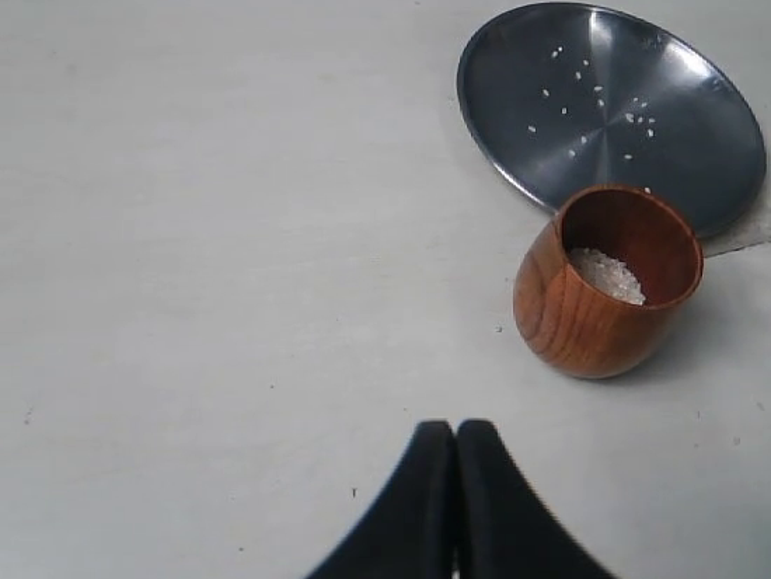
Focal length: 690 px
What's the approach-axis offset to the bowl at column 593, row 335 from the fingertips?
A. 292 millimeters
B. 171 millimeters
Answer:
B
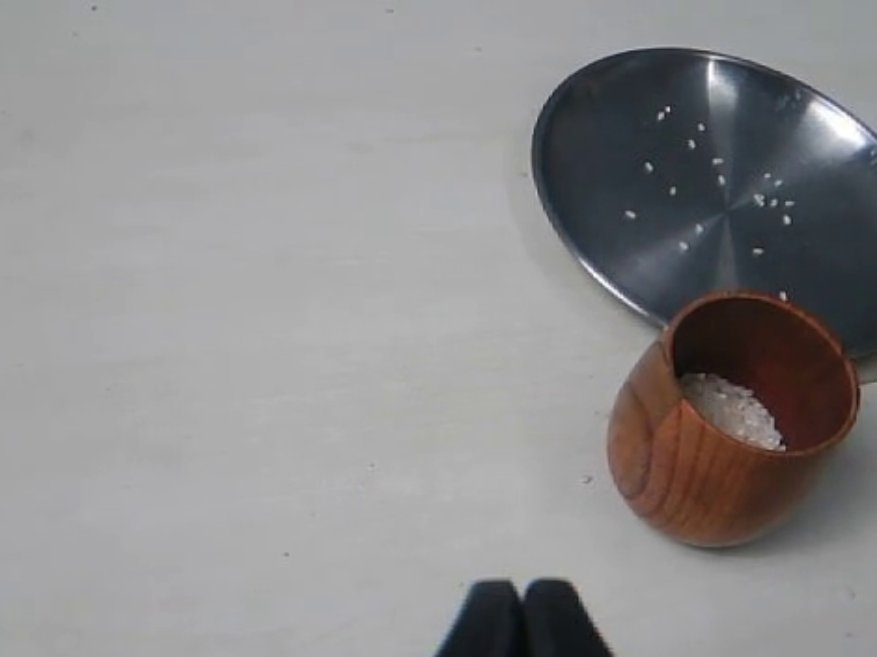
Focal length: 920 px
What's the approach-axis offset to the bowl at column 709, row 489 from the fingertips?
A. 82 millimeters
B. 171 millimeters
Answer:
B
